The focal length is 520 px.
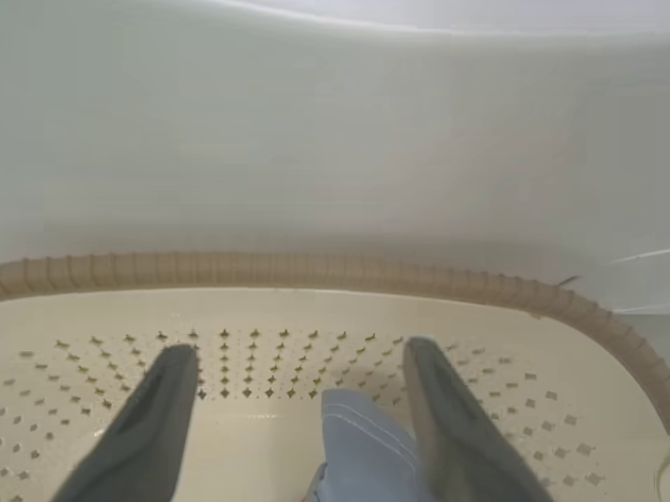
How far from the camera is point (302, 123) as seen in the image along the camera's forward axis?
0.456 ft

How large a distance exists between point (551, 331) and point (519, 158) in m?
0.075

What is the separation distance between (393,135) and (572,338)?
0.365 ft

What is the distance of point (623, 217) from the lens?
0.214 metres

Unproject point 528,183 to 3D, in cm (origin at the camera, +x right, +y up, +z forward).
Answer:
(6.5, 2.3, 18.1)

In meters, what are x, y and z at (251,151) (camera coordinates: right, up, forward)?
(-0.024, 0.028, 0.148)

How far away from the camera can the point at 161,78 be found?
0.119m

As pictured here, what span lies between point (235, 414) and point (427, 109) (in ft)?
0.697

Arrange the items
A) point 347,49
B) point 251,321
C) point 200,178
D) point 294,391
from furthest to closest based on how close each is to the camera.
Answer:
point 294,391, point 251,321, point 200,178, point 347,49

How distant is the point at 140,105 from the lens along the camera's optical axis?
0.126 m

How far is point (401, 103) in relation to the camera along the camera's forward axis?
13.6cm

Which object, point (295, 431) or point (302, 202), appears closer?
point (302, 202)

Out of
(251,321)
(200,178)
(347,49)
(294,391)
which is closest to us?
(347,49)

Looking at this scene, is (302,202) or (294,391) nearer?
(302,202)

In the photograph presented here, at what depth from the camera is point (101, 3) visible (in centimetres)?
10.1

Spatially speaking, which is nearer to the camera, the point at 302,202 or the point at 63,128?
the point at 63,128

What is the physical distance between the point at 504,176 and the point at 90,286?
143mm

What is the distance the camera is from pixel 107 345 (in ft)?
0.684

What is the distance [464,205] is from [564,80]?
65mm

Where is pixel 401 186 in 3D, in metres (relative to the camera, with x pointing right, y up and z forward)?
(0.022, 0.021, 0.174)

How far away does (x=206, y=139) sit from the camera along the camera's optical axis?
0.141 m

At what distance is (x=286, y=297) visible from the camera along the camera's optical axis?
0.194 metres

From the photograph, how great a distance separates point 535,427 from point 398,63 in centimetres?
17.3
